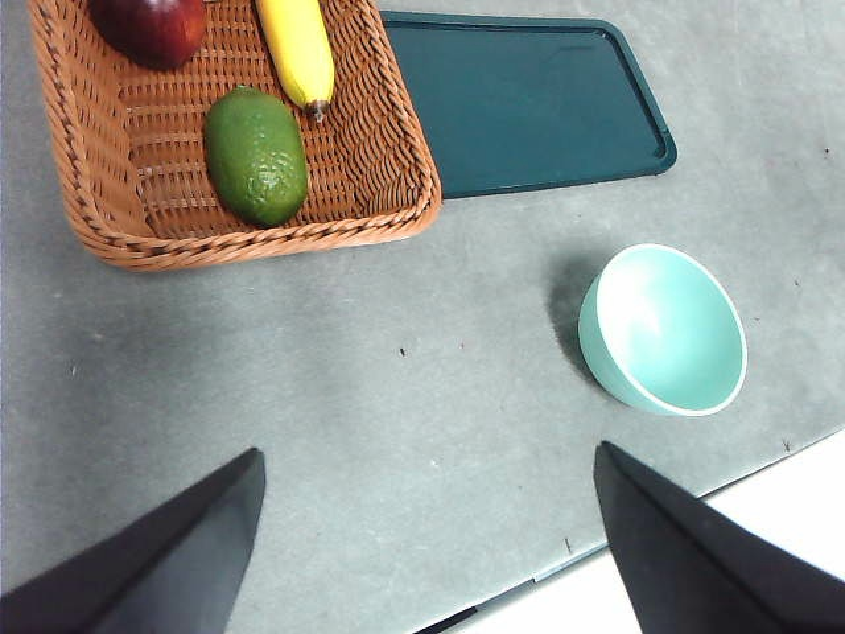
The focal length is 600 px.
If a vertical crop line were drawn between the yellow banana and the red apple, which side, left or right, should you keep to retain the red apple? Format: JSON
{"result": "left"}
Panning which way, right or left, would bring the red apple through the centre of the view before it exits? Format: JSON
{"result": "left"}
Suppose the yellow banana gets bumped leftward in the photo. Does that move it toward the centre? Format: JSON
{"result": "no"}
